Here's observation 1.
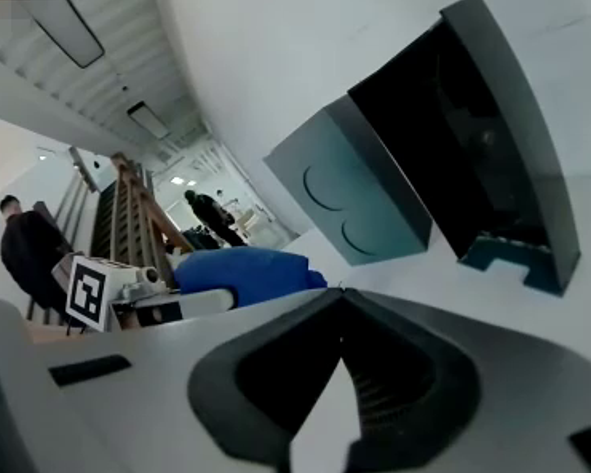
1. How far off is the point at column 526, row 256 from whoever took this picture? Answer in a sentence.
Seen from the camera, the point at column 526, row 256 lies at a depth of 183 millimetres.
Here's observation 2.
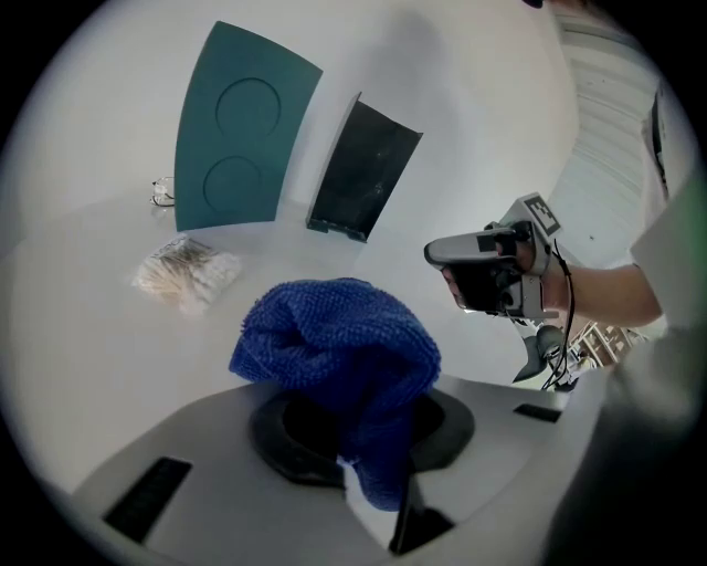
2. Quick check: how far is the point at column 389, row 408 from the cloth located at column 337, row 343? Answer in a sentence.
A straight line from the point at column 389, row 408 to the cloth located at column 337, row 343 would be 38 millimetres long.
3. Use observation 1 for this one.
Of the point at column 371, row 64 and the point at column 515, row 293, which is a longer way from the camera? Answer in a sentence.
Between the point at column 515, row 293 and the point at column 371, row 64, the one that lies farther from the camera is the point at column 371, row 64.
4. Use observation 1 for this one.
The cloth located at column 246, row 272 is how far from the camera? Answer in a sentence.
Seen from the camera, the cloth located at column 246, row 272 lies at a depth of 257 millimetres.
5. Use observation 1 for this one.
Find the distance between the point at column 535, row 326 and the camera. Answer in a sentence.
The estimated depth of the point at column 535, row 326 from the camera is 142 millimetres.
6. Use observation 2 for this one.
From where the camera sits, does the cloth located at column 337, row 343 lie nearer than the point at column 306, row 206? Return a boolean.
true
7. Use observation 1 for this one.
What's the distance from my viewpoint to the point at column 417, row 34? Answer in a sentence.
Along the camera's viewing axis, the point at column 417, row 34 is 206 millimetres out.
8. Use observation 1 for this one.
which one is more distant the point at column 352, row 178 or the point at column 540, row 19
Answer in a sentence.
Of the point at column 352, row 178 and the point at column 540, row 19, the one farther from the camera is the point at column 352, row 178.
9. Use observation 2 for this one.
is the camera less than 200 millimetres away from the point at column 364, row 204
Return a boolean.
false
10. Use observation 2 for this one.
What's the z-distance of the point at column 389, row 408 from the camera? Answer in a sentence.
The scene depth at the point at column 389, row 408 is 62 millimetres.
